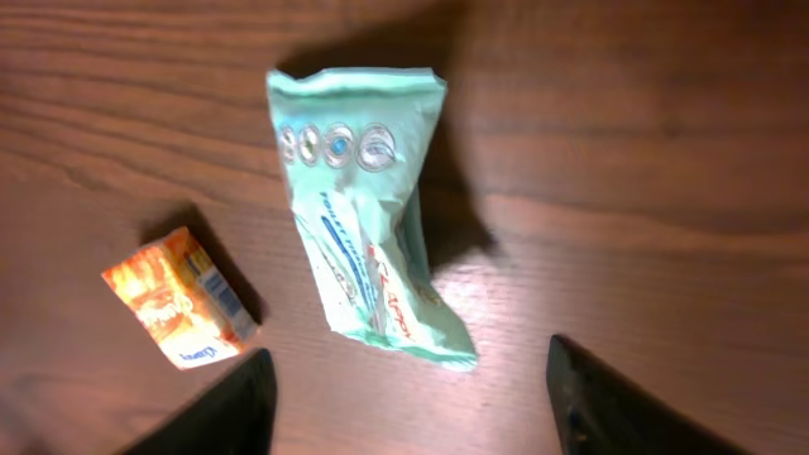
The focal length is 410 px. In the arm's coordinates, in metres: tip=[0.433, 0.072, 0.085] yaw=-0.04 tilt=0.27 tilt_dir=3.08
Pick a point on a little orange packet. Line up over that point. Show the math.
Little orange packet: pixel (167, 282)
Spot straight below the gripper: (461, 218)
Offset right in the image ≈ -0.146 m
Offset up in the image ≈ -0.044 m
Image right, in the arm's axes = (cos(yaw), sin(yaw)) = (cos(-0.04), sin(-0.04)) = (0.999, -0.040)
Image up, in the arm's axes = (-sin(yaw), cos(yaw)) = (0.040, 0.999)
Move = offset right × image right + offset up × image up = -0.146 × (0.999, -0.040) + (-0.044) × (0.040, 0.999) = (-0.148, -0.038) m
Target = tip + move = (0.433, 0.072) + (-0.148, -0.038) = (0.285, 0.034) m
Length of the move = √((-0.148)² + (-0.038)²) = 0.153 m
Lined up before the move (within 0.02 m)? 0.153 ≥ 0.02, so no
